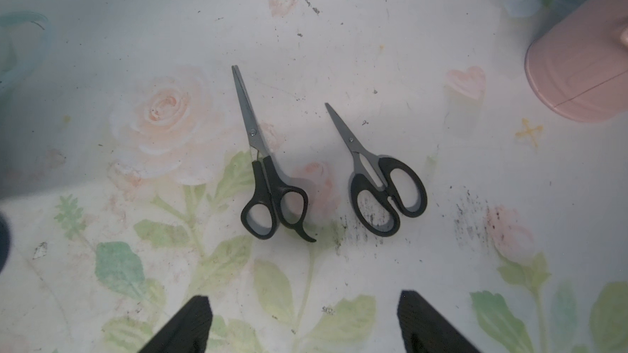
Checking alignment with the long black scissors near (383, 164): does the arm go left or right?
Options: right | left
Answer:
right
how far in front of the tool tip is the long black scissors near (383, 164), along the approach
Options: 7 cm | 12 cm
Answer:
12 cm
